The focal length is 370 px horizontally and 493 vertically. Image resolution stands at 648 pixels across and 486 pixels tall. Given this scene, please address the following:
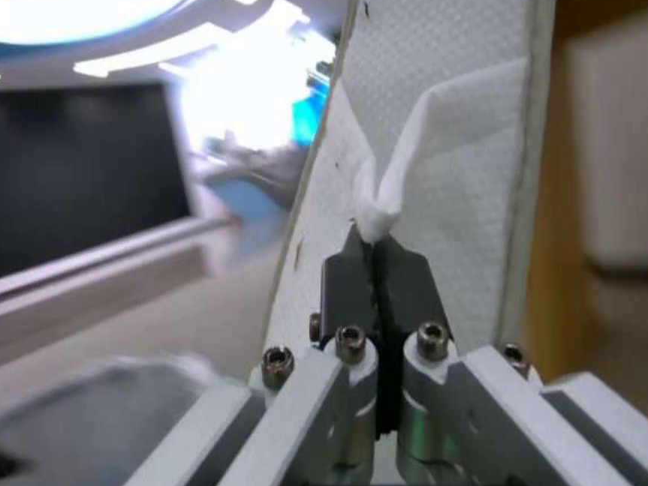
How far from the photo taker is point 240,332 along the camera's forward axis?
65.81 inches

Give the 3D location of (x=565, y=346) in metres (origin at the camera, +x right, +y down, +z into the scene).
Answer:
(0.512, 0.166, 0.749)

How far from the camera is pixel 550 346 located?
708mm

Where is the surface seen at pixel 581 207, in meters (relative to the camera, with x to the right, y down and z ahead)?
(0.620, -0.064, 0.851)

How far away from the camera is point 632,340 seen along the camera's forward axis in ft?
2.794

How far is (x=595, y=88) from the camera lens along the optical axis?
108.0cm

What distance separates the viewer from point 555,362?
0.716 m

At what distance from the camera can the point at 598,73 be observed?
1.073 metres

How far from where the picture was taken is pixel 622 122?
104.3cm

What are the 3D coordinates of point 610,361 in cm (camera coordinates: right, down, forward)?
(66.1, 20.6, 80.9)

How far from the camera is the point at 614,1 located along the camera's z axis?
778mm

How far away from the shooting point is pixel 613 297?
104.9 cm
